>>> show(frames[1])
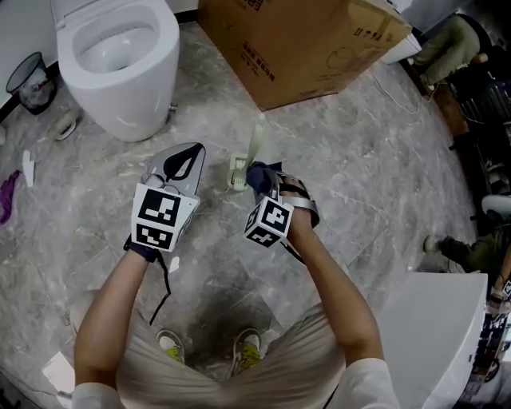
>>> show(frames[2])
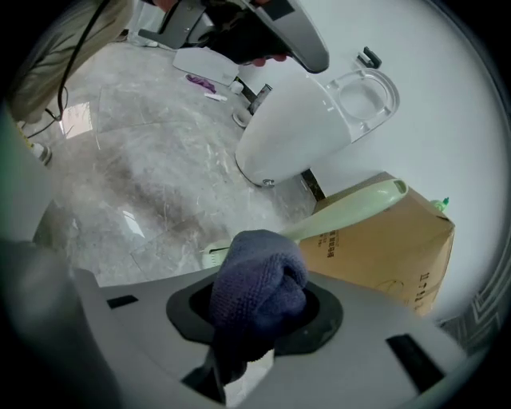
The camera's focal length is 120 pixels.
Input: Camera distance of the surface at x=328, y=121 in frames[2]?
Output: 24.9 cm
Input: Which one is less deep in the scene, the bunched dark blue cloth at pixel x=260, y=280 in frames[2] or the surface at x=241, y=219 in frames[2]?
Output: The bunched dark blue cloth at pixel x=260, y=280 in frames[2]
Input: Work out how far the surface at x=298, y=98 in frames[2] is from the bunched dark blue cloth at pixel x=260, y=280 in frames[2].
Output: 37.9 cm
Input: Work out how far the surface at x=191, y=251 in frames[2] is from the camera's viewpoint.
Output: 29.1 cm
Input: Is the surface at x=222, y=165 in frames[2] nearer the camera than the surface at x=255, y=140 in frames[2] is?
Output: No
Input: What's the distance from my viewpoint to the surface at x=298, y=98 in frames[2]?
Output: 24.2 cm
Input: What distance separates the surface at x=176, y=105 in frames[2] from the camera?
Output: 41.5 cm
